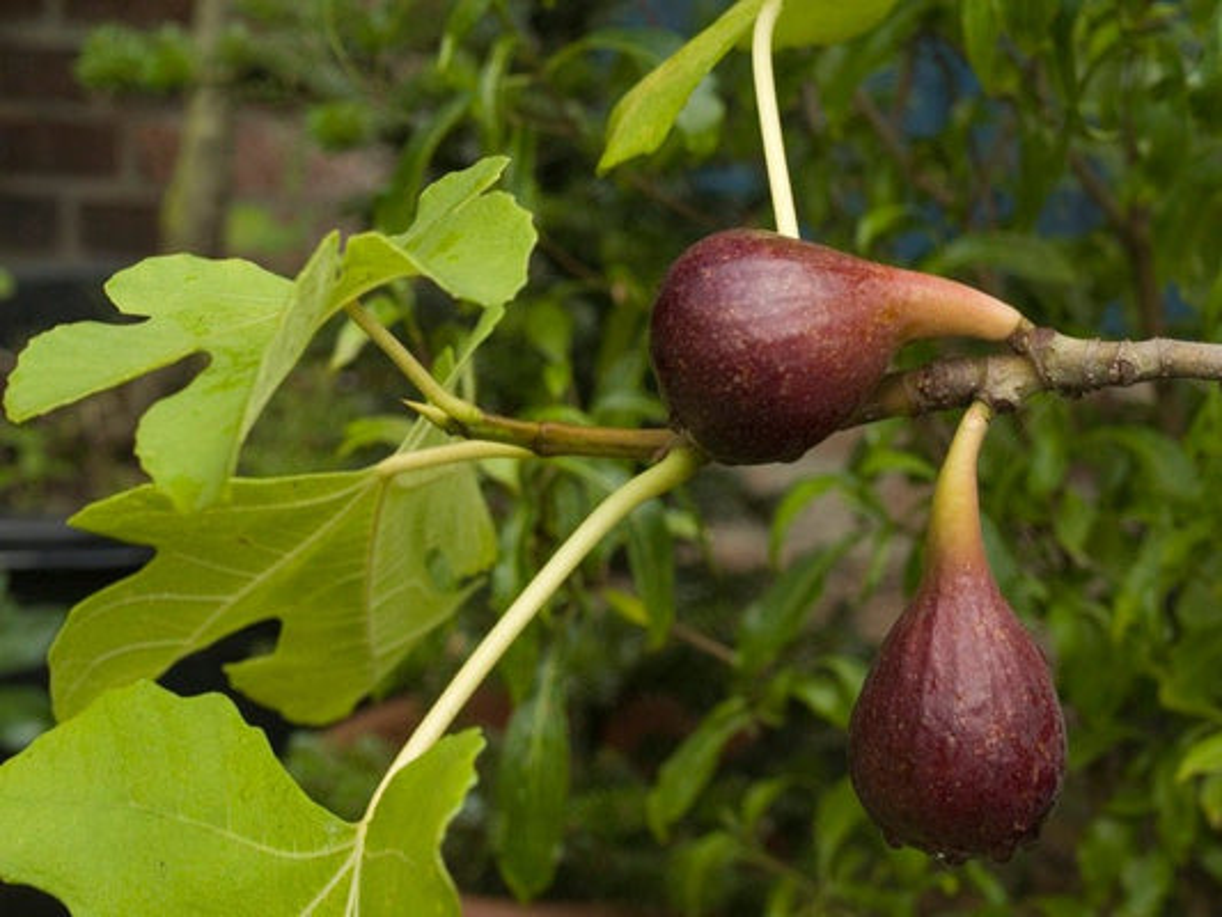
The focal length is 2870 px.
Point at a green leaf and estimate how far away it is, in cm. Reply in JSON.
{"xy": [290, 576], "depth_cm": 63.1}
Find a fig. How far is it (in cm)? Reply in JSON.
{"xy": [959, 698], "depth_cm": 50.1}
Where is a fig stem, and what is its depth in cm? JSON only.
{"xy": [537, 599], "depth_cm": 52.9}
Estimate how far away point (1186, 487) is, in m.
0.888
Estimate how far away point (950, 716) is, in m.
0.501
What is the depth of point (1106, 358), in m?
0.508
